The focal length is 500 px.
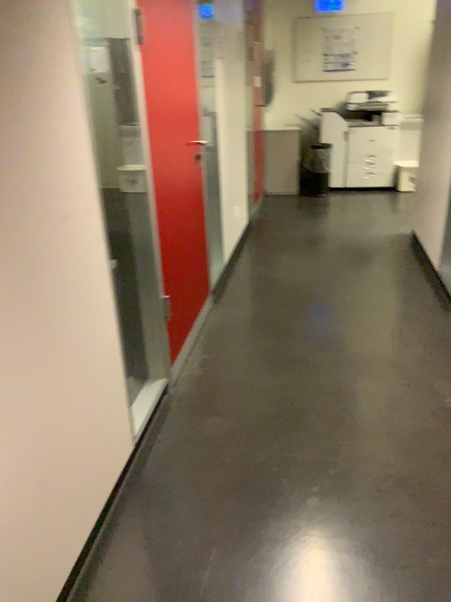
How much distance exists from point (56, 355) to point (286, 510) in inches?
37.6

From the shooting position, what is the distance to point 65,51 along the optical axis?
4.50 feet

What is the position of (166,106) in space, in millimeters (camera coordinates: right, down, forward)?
(-279, -910, 2398)

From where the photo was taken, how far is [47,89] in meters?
1.27

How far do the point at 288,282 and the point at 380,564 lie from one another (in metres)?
2.26

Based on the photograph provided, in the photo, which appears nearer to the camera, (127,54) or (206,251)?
(127,54)

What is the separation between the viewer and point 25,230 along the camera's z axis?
118 cm

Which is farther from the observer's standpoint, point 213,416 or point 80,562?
point 213,416

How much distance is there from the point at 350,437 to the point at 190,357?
99cm

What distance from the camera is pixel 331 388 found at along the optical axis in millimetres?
2371

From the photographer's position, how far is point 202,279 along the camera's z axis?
127 inches

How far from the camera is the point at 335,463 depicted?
1908 millimetres

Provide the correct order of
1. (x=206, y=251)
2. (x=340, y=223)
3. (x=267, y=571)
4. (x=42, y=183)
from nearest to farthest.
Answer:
(x=42, y=183) < (x=267, y=571) < (x=206, y=251) < (x=340, y=223)

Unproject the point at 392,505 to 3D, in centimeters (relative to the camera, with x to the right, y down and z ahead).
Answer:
(58, 73, 171)

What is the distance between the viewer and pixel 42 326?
1.27 m

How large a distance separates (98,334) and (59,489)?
1.61 feet

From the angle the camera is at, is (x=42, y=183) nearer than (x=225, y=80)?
Yes

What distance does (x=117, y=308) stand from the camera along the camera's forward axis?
2.24 m

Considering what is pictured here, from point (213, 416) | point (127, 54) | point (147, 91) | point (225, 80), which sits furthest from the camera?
point (225, 80)

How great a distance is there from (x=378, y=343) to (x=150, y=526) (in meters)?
1.60

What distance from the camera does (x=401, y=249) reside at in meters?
4.12

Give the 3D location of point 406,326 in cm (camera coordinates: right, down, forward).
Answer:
(106, 19, 289)

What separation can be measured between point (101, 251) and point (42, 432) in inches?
25.5
